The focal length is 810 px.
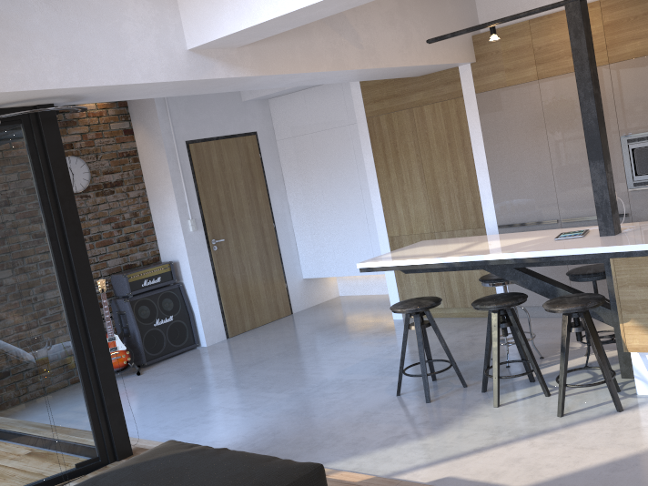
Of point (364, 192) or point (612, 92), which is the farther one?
point (364, 192)

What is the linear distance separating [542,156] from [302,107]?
10.7ft

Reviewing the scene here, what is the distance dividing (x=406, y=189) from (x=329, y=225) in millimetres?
1688

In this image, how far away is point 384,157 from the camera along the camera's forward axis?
7655mm

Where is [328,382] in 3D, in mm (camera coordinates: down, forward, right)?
(1072, 6193, 33)

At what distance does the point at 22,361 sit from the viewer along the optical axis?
4482mm

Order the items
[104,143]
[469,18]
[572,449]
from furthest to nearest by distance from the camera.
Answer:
[104,143] > [469,18] > [572,449]

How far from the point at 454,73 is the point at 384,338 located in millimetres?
2426

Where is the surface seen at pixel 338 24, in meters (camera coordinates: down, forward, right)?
(-1.50, 5.55, 0.10)

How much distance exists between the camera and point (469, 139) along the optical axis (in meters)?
6.98

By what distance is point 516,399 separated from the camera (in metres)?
4.97

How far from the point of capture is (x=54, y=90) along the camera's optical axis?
4.06m

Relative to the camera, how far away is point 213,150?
8678 millimetres

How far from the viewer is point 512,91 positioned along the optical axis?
260 inches

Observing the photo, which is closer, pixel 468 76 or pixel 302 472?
pixel 302 472

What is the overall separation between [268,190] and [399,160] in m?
2.17

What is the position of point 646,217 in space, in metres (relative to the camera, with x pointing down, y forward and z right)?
(-0.20, 6.06, 2.47)

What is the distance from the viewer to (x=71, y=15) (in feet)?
13.5

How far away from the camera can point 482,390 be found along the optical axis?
5.22m

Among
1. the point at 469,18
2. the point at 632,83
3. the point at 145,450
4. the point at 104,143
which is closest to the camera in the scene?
the point at 145,450

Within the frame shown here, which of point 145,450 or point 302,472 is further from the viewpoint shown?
point 145,450

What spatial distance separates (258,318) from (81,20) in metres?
5.24

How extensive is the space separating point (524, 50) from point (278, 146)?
143 inches
